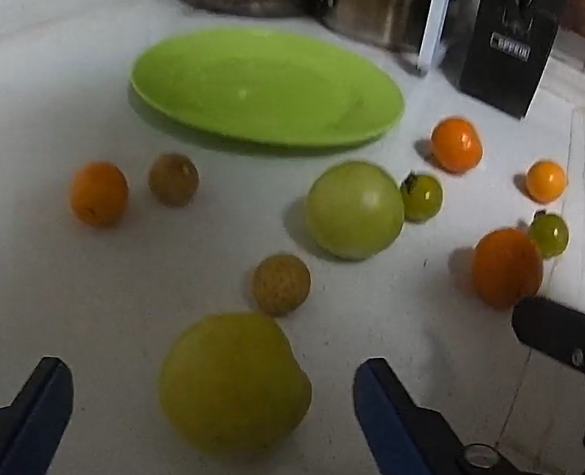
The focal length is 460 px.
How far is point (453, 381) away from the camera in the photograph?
19.6 centimetres

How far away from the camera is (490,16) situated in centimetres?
40.1

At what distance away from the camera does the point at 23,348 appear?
0.554 feet

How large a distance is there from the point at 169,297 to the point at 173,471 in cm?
8.3

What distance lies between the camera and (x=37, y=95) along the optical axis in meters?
0.33

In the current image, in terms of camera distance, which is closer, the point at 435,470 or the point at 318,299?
the point at 435,470

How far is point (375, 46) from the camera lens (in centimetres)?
51.1

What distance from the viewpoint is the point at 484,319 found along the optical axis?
0.23 metres

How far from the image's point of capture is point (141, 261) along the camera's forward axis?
218 millimetres

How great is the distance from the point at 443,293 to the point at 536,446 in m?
0.10

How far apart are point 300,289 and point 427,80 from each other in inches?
13.97

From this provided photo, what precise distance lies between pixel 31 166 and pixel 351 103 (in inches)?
9.91

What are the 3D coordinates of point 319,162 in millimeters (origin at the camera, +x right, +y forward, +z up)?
(19, 306, 50)

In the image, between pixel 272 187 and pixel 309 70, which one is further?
pixel 309 70

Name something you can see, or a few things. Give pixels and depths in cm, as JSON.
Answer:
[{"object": "large yellow-green fruit", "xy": [233, 383], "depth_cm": 13.2}, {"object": "bright green plate", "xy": [267, 87], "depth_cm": 37.3}, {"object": "large orange", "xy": [508, 267], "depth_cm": 21.5}]

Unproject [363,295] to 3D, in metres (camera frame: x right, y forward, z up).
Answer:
(0.036, 0.226, -0.028)

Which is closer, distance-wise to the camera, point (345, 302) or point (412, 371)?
point (412, 371)

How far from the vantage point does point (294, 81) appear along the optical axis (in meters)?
0.39
